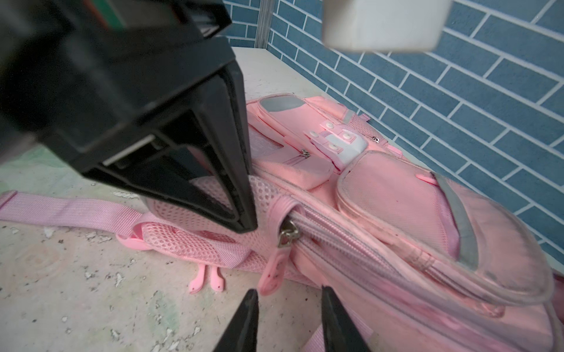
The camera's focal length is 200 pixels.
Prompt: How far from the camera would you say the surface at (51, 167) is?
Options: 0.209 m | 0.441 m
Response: 0.209 m

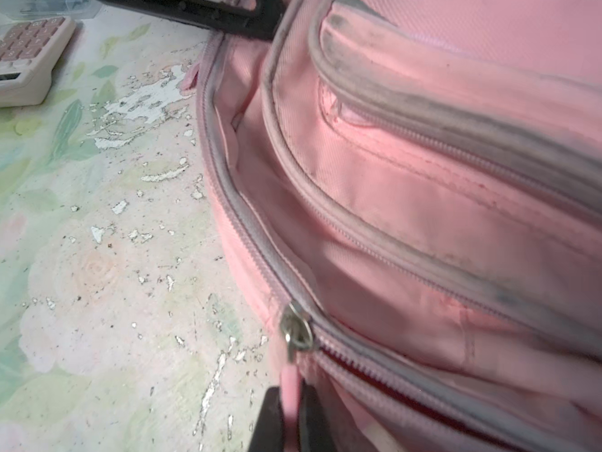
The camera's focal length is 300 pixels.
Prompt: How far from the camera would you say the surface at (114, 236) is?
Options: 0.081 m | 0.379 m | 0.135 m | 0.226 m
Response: 0.226 m

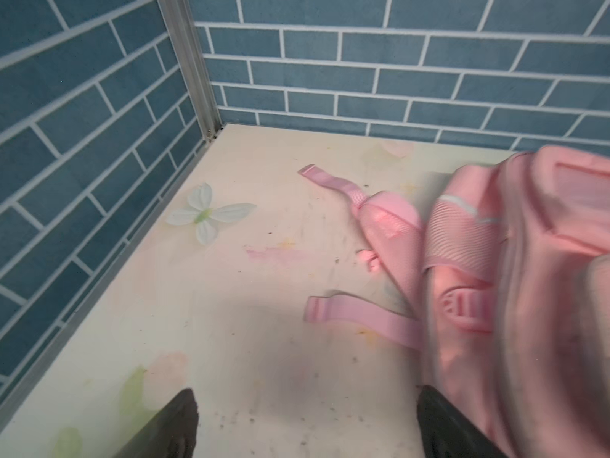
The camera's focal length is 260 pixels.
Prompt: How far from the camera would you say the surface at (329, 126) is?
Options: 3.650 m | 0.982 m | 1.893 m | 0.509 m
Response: 0.509 m

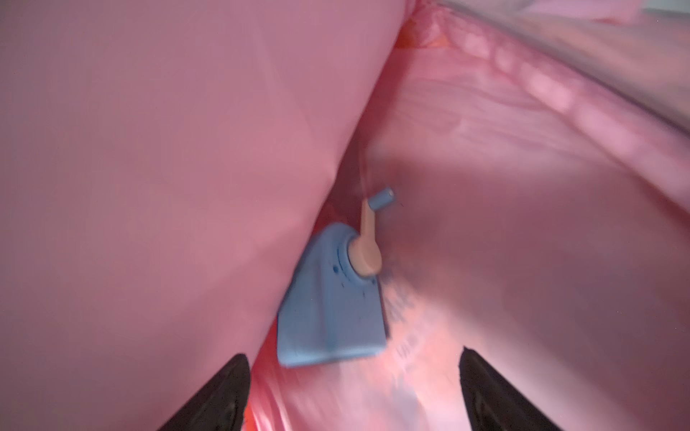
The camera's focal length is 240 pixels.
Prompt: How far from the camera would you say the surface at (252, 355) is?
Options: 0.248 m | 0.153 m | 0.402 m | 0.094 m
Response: 0.153 m

